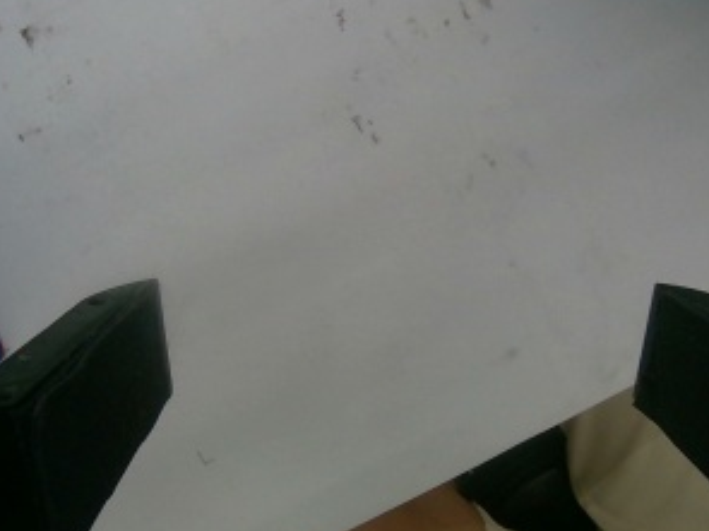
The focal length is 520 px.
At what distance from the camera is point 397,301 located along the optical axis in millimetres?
234

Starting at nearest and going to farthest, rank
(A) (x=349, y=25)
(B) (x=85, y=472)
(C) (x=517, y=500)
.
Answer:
(B) (x=85, y=472), (A) (x=349, y=25), (C) (x=517, y=500)

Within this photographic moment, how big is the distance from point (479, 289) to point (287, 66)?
12.9 centimetres

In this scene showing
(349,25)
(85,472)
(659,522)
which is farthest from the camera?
(659,522)

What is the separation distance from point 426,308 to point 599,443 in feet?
0.857

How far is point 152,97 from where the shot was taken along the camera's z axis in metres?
0.221

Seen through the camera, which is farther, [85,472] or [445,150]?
[445,150]

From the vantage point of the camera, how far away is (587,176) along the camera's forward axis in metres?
0.233

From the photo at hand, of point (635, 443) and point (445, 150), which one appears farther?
point (635, 443)

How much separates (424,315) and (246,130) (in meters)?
0.113

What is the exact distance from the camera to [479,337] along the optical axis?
237mm

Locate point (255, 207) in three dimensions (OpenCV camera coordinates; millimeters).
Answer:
(-43, -25, 227)

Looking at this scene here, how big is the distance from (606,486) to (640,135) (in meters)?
0.292

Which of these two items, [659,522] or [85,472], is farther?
[659,522]

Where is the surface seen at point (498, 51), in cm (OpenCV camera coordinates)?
(6.3, -9.3, 22.7)

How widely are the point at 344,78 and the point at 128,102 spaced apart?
93 millimetres

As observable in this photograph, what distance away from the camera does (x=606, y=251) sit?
236 mm

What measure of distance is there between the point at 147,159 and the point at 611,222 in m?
0.207

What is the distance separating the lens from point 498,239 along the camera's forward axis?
0.234m

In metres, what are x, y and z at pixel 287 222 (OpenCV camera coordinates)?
(-0.030, -0.019, 0.228)

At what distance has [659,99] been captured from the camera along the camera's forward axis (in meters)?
0.232

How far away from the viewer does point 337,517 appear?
240 mm

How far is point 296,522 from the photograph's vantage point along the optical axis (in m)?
0.239
